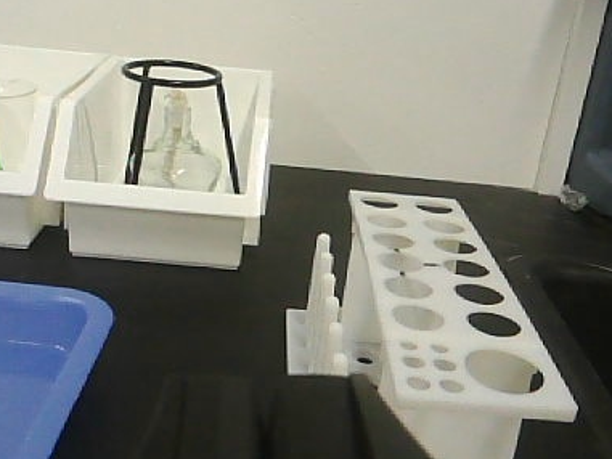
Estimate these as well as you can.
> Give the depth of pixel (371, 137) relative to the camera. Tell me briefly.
By my estimate, pixel (371, 137) is 84.4cm from the camera.
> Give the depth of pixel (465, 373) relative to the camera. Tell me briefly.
By my estimate, pixel (465, 373) is 32.2cm from the camera.
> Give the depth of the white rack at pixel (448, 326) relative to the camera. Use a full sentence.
By my estimate, the white rack at pixel (448, 326) is 35.3cm from the camera.
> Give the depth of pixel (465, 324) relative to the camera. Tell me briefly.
By my estimate, pixel (465, 324) is 35.6cm from the camera.
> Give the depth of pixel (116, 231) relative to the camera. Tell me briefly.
By my estimate, pixel (116, 231) is 58.3cm from the camera.
